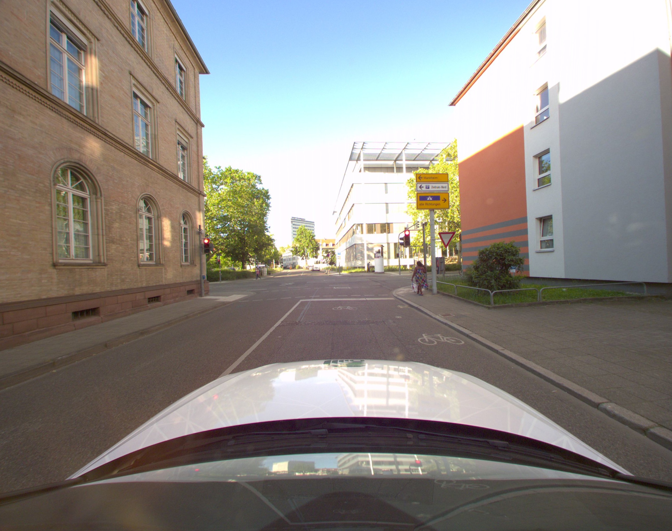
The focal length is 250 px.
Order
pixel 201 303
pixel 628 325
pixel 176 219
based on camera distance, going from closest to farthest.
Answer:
1. pixel 628 325
2. pixel 201 303
3. pixel 176 219

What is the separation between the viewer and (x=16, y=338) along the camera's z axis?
5.41 meters

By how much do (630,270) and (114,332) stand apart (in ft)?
50.0

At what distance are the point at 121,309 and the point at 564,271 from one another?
1649cm

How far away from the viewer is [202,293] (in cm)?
1395

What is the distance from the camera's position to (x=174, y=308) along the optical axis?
9866 millimetres

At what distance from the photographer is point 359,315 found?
768cm

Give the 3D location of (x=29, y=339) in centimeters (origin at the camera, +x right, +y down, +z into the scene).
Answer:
(-694, 166, 561)

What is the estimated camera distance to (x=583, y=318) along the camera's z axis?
5.79 metres

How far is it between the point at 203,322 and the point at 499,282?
9.71 m

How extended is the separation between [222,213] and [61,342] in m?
26.4

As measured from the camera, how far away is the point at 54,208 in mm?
6417

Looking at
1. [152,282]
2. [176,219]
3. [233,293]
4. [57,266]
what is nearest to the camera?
[57,266]

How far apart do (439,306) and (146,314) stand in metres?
10.2

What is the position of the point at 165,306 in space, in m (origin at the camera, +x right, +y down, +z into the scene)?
(-7.41, 1.75, 10.62)

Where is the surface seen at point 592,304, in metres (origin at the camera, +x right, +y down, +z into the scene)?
(7.04, 1.12, 7.05)

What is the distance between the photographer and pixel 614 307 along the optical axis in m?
6.47

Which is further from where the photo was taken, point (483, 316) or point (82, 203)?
point (82, 203)

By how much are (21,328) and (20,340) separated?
27 cm

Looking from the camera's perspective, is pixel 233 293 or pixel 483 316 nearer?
pixel 483 316

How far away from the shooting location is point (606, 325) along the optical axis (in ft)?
16.7

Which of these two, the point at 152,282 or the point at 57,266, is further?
the point at 152,282

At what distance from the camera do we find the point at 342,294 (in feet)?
43.1
